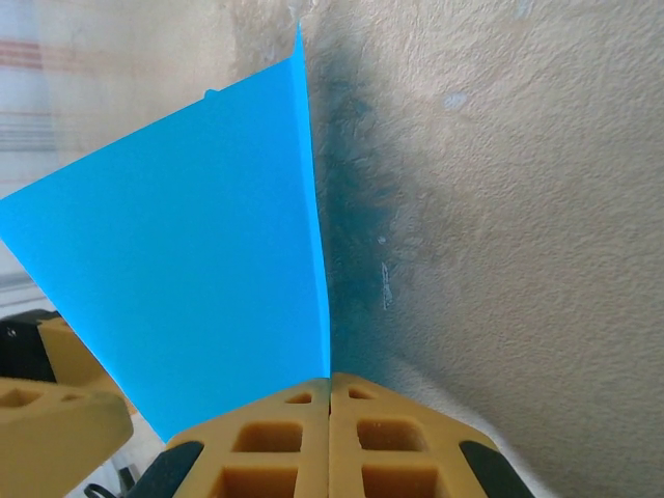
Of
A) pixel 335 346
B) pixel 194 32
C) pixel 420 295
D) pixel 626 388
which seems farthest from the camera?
pixel 194 32

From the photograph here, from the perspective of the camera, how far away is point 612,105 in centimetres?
6.1

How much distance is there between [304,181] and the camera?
10.7cm

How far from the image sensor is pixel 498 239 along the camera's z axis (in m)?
0.08

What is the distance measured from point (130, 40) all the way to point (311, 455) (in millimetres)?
249

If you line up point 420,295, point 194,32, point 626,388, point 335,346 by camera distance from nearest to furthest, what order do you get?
point 626,388 < point 420,295 < point 335,346 < point 194,32

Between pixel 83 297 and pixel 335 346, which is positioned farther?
pixel 335 346

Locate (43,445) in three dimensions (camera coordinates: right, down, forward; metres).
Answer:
(-0.079, 0.055, 0.111)

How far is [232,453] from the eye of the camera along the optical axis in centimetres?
6.1

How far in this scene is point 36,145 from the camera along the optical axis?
534mm

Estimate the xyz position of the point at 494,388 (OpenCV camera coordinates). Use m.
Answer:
(0.035, 0.030, 0.085)

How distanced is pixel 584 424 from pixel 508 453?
19mm

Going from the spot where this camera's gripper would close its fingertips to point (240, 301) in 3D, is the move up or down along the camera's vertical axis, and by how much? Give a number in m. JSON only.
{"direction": "up", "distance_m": 0.019}

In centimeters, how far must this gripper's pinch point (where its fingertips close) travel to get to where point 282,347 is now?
2.5

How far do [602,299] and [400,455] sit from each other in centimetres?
4.2

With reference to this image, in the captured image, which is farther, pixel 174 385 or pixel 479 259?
pixel 174 385

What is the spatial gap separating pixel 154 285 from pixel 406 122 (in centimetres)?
7.3

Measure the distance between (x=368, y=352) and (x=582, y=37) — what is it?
8.5 cm

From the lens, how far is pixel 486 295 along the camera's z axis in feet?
0.27

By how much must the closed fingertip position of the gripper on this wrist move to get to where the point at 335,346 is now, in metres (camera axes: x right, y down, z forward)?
(0.001, -0.003, 0.032)

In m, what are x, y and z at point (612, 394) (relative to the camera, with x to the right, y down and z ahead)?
(0.048, 0.025, 0.068)

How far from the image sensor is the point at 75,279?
0.10 metres

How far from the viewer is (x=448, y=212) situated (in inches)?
3.41

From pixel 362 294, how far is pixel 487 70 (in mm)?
62

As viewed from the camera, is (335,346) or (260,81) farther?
(335,346)

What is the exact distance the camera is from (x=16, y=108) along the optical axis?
51.4cm

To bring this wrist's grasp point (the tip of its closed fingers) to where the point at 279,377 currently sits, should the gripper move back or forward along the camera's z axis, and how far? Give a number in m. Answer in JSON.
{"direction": "forward", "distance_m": 0.021}
